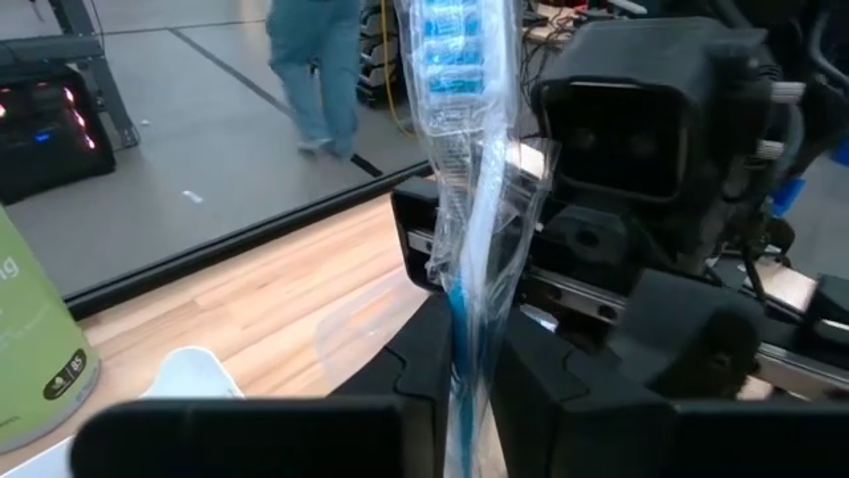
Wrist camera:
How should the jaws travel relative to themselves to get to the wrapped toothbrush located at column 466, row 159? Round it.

Left: 0 centimeters; up: 4 centimeters; back: 0 centimeters.

